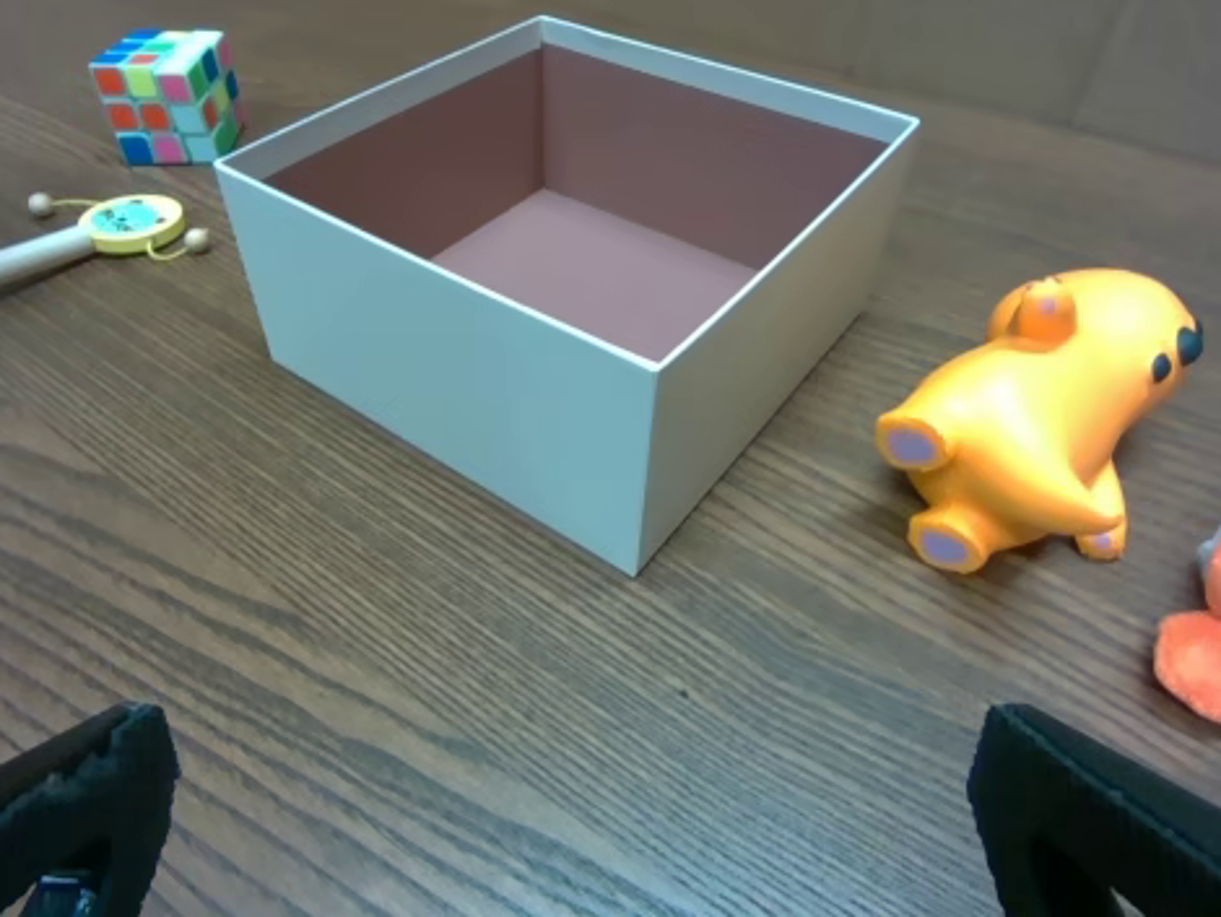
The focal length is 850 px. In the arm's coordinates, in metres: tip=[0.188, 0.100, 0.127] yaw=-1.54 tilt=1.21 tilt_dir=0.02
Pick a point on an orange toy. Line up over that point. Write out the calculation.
Orange toy: pixel (1004, 432)
Going straight down, the gripper lands: below the image
Offset right in the image: about 0.134 m
Offset up in the image: about 0.140 m
Image right, in the arm's axes = (cos(yaw), sin(yaw)) = (cos(-1.54), sin(-1.54)) = (0.031, -1.000)
Image up, in the arm's axes = (-sin(yaw), cos(yaw)) = (1.000, 0.031)
Move = offset right * image right + offset up * image up = 0.134 * (0.031, -1.000) + 0.140 * (1.000, 0.031) = (0.144, -0.130) m
Target = tip + move = (0.188, 0.100) + (0.144, -0.130) = (0.332, -0.030) m
Distance to move = sqrt(0.144^2 + (-0.130)^2) = 0.194 m
Lined up before moving (within 0.02 m)? 0.194 >= 0.02, so no
